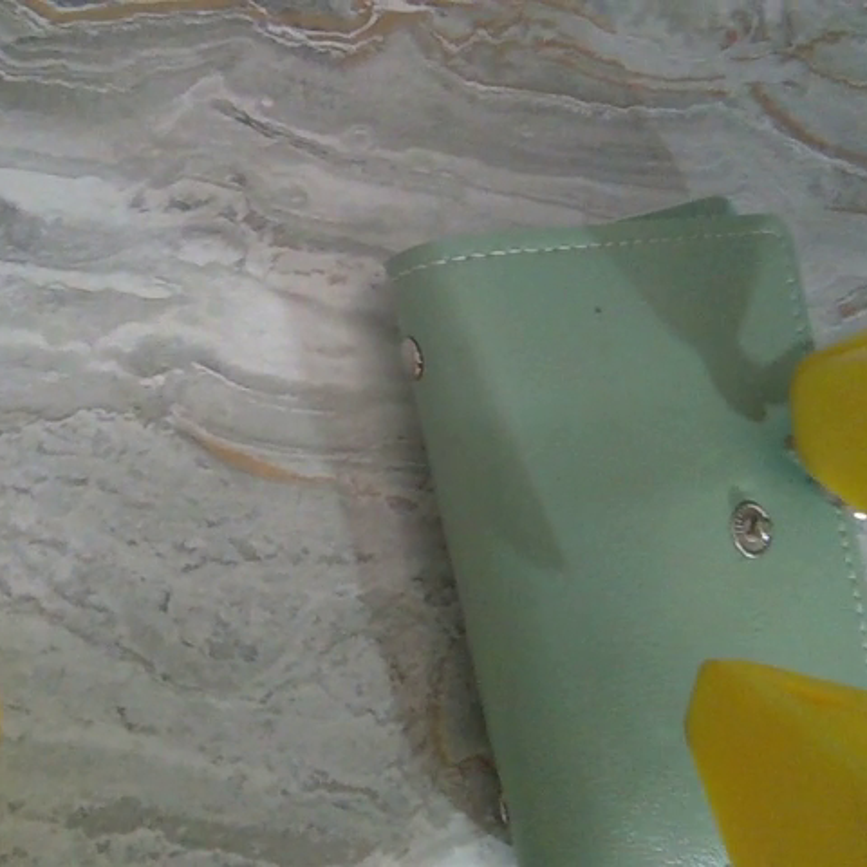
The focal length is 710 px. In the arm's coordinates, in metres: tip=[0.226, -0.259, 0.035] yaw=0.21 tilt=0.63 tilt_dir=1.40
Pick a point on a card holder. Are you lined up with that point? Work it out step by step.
Card holder: pixel (640, 533)
Spot straight below the gripper: (306, 670)
Gap right in the image ~ 0.045 m
Gap up in the image ~ 0.021 m
Image right, in the arm's axes = (cos(yaw), sin(yaw)) = (cos(0.21), sin(0.21)) = (0.978, 0.208)
Image up, in the arm's axes = (-sin(yaw), cos(yaw)) = (-0.208, 0.978)
Move = gap right * image right + gap up * image up = 0.045 * (0.978, 0.208) + 0.021 * (-0.208, 0.978) = (0.040, 0.030) m
Target = tip + move = (0.226, -0.259) + (0.040, 0.030) = (0.266, -0.229) m
Distance to move = sqrt(0.040**2 + 0.030**2) = 0.050 m
Lined up (within 0.02 m)? 0.050 >= 0.02, so no
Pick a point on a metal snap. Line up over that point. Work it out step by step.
Metal snap: pixel (752, 528)
Spot straight below the gripper: (306, 670)
Gap right in the image ~ 0.066 m
Gap up in the image ~ 0.022 m
Image right, in the arm's axes = (cos(yaw), sin(yaw)) = (cos(0.21), sin(0.21)) = (0.978, 0.208)
Image up, in the arm's axes = (-sin(yaw), cos(yaw)) = (-0.208, 0.978)
Move = gap right * image right + gap up * image up = 0.066 * (0.978, 0.208) + 0.022 * (-0.208, 0.978) = (0.060, 0.035) m
Target = tip + move = (0.226, -0.259) + (0.060, 0.035) = (0.286, -0.224) m
Distance to move = sqrt(0.060**2 + 0.035**2) = 0.069 m
Lined up to begin with (within 0.02 m)? 0.069 >= 0.02, so no
